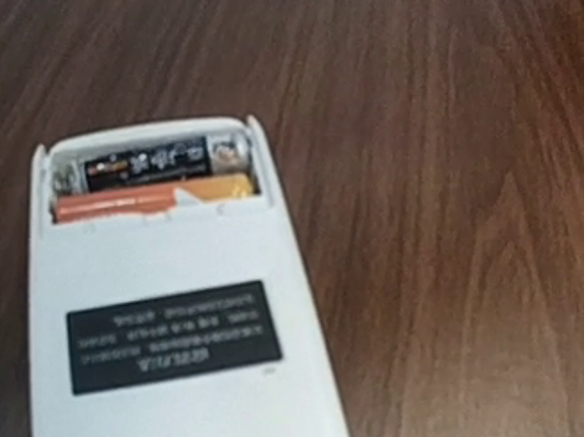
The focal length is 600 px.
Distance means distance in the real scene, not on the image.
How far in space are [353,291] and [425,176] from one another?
42 mm

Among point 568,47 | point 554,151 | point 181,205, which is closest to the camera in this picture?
point 181,205

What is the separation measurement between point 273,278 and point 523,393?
61mm

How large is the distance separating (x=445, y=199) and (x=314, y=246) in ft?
0.126

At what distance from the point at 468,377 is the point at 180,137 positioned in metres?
0.083

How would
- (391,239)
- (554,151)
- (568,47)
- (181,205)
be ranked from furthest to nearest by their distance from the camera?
(568,47)
(554,151)
(391,239)
(181,205)

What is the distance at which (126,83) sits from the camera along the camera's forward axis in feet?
0.557

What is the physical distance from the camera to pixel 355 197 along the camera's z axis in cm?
14.9

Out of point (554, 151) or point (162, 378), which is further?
point (554, 151)

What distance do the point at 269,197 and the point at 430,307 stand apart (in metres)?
0.044

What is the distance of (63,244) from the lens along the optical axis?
110 mm

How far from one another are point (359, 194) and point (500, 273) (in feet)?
0.130

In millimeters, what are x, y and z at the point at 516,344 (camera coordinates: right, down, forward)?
(51, 27, 128)

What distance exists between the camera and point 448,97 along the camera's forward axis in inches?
7.02

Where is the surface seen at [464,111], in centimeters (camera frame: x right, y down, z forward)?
(5.2, -3.3, 17.5)

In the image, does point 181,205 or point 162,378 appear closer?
point 162,378

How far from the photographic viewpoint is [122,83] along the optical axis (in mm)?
170

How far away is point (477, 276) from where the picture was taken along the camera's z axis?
13.8 cm

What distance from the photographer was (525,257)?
5.65 inches

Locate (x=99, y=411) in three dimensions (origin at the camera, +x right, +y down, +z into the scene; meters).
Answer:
(-0.031, 0.030, 0.089)

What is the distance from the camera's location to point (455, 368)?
123mm

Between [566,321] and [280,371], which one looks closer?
[280,371]

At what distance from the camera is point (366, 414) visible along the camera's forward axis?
0.376ft
